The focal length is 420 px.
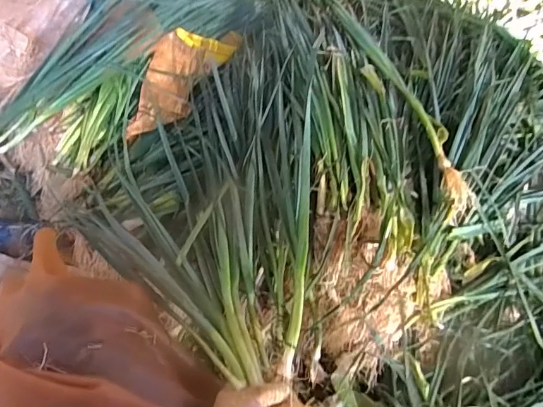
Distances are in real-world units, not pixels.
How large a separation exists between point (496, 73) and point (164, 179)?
0.740 m

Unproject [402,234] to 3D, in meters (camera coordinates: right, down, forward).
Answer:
(0.215, 0.051, 0.705)

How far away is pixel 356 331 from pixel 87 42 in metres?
0.747

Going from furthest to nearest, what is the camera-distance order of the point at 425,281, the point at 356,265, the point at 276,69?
the point at 276,69
the point at 425,281
the point at 356,265

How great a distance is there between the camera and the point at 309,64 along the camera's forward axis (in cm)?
80.9

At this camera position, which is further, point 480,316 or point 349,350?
point 480,316

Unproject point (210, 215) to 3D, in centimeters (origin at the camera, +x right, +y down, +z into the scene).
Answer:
(-9.7, 1.8, 67.2)

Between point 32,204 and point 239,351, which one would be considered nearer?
point 239,351

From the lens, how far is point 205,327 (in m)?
0.538

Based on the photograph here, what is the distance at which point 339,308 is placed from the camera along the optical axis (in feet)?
2.195

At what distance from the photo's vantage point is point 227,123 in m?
0.781

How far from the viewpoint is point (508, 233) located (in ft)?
2.858

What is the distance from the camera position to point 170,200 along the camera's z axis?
2.452 feet

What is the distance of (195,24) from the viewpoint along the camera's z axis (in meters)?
0.970

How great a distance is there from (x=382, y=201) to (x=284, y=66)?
0.330m

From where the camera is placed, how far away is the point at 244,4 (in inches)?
41.52

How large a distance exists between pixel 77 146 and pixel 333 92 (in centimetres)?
52.4

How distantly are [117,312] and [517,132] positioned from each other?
0.880 metres

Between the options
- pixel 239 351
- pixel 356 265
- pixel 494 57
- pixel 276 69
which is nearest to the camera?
pixel 239 351

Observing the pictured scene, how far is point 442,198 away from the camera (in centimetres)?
77.6

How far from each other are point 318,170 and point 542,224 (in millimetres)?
534

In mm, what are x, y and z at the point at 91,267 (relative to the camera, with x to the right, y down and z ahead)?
(-314, 112, 726)

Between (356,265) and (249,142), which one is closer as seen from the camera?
(356,265)
